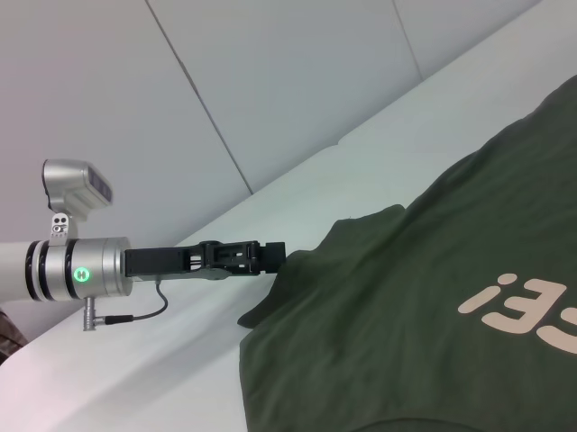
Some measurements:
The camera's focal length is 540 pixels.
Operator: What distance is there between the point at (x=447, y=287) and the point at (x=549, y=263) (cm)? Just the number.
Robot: 7.2
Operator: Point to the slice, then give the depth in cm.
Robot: Not found.
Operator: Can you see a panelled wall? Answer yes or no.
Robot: Yes.
